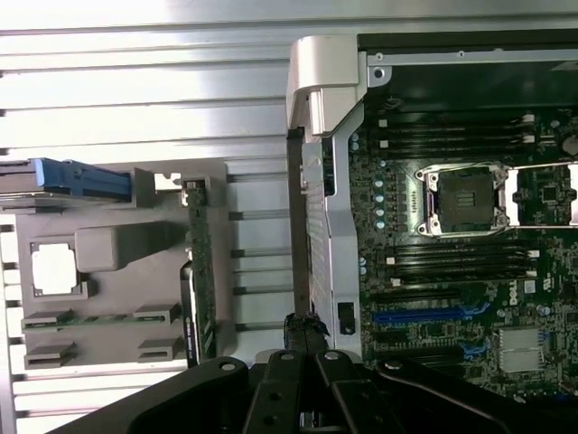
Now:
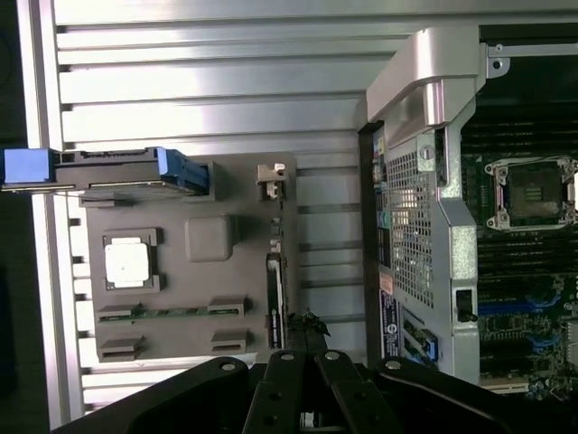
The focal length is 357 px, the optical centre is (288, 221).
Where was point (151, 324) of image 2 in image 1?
[78, 331]
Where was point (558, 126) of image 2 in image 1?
[489, 131]
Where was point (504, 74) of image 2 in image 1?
[386, 83]
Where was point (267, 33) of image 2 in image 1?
[198, 39]
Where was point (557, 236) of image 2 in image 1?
[490, 242]
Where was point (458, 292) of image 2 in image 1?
[339, 304]
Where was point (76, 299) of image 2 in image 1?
[7, 306]
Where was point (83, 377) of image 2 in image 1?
[15, 384]
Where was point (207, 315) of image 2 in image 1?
[133, 321]
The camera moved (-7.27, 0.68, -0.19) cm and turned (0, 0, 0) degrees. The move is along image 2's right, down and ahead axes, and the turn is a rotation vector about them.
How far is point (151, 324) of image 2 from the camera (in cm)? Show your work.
Match in image 1: (78, 331)
Lens distortion: small
Corrected for the turn = (78, 331) rotated by (0, 0, 0) degrees = (78, 331)
Disparity in x = 78 - 151 = -73 px
Pixels from centre = 78 - 288 = -210 px
Depth = (focal length · move right - pixels from centre · move ahead) / disparity = (357 · (-7.27) - (-210) · (-0.19)) / (-73) = (-2595.39 - 39.9) / (-73) = -2635.29 / (-73) = 36.1 cm
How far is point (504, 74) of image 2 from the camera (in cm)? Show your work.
Match in image 1: (386, 83)
Lens distortion: small
Corrected for the turn = (386, 83) rotated by (0, 0, 0) degrees = (386, 83)
Disparity in x = 386 - 504 = -118 px
Pixels from centre = 386 - 288 = 98 px
Depth = (focal length · move right - pixels from centre · move ahead) / disparity = (357 · (-7.27) - 98 · (-0.19)) / (-118) = (-2595.39 - (-18.62)) / (-118) = -2576.77 / (-118) = 21.8 cm
